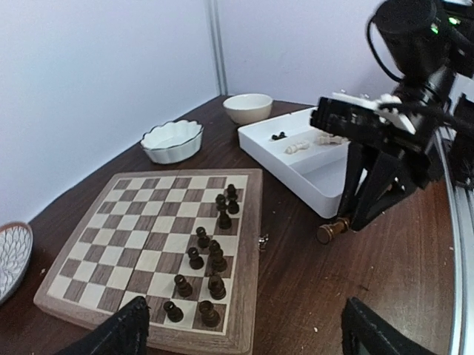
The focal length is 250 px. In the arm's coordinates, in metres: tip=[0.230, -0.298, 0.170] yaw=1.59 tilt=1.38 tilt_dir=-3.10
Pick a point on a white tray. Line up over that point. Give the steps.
White tray: at (312, 166)
Where the gripper would land: below the picture
Offset right in the picture ~ 0.099 m
Offset up in the picture ~ 0.319 m
Picture right, in the arm's axes = (cos(yaw), sin(yaw)) = (cos(1.59), sin(1.59)) = (-0.019, 1.000)
Picture up, in the arm's axes = (-sin(yaw), cos(yaw)) = (-1.000, -0.019)
Move = offset right * picture right + offset up * picture up = 0.099 * (-0.019, 1.000) + 0.319 * (-1.000, -0.019) = (-0.321, 0.093) m
Target = tip + move = (0.230, -0.298) + (-0.321, 0.093) = (-0.091, -0.205) m
Distance to move = sqrt((-0.321)**2 + 0.093**2) = 0.334 m
Already lined up (within 0.02 m)? 0.334 >= 0.02, so no
